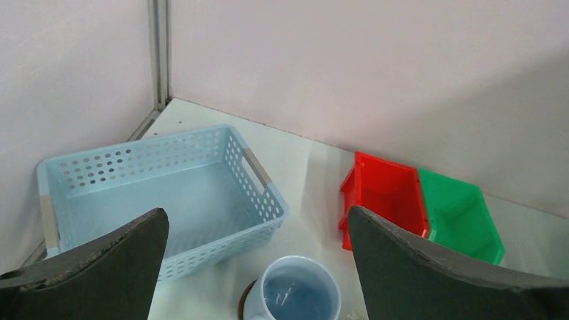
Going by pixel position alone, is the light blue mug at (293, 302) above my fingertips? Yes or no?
No.

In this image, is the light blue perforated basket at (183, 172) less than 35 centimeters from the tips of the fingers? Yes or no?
No.

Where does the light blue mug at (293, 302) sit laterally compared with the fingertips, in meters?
Roughly 0.046 meters to the right.

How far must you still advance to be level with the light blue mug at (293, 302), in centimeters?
That'd be 6.0 centimeters.

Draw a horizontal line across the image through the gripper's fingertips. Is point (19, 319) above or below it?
In the image, point (19, 319) is below the gripper's fingertips.

